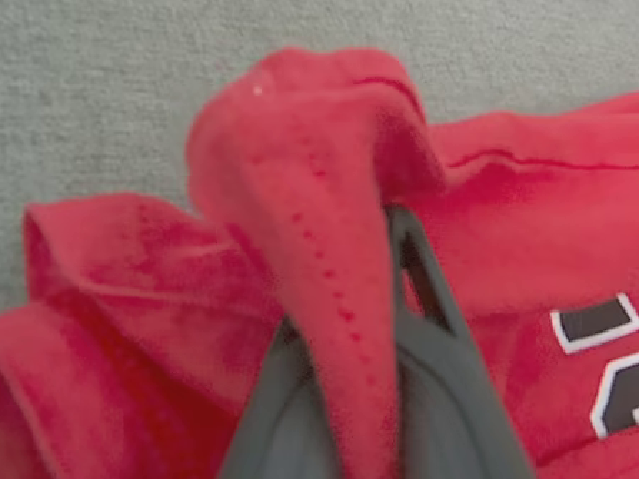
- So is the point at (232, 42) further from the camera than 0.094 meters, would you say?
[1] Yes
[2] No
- 1
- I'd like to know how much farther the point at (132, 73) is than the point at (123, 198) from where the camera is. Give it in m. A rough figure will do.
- 0.02 meters.
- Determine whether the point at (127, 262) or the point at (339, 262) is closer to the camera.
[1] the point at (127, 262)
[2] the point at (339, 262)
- 2
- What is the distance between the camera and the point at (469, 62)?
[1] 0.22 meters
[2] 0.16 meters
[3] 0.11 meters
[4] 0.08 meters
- 1
